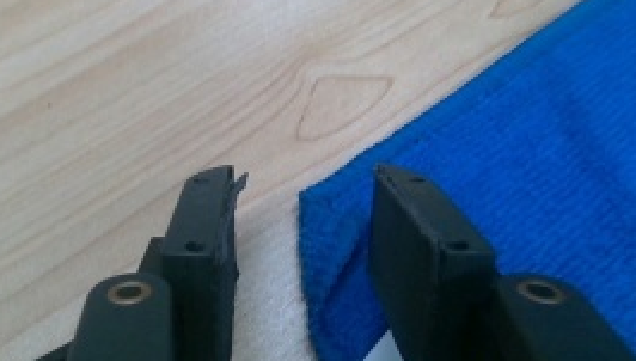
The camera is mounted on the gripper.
[INFO] the spot at pixel (615, 304) z-depth: 10.1cm
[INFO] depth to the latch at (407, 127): Not in view
[INFO] cloth pixel: (608, 132)
[INFO] camera depth of the spot at pixel (285, 345): 10.8cm
